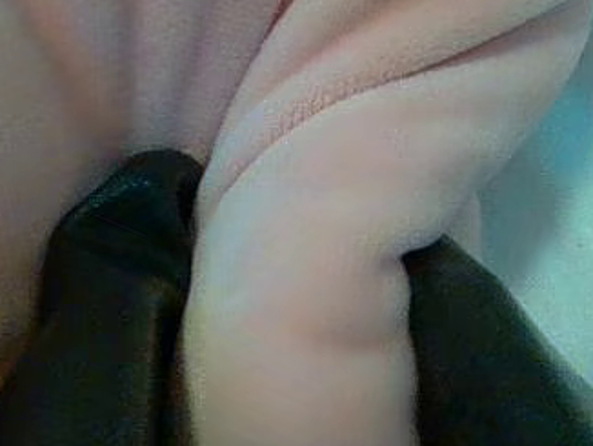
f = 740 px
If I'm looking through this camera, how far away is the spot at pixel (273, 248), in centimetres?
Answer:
6.9
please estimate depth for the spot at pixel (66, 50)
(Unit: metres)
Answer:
0.077
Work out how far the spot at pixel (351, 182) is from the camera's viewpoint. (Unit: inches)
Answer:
2.8
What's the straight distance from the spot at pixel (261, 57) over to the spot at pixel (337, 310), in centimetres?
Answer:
3.3
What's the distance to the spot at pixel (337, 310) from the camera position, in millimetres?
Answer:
66
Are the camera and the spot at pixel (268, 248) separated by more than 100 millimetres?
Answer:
no
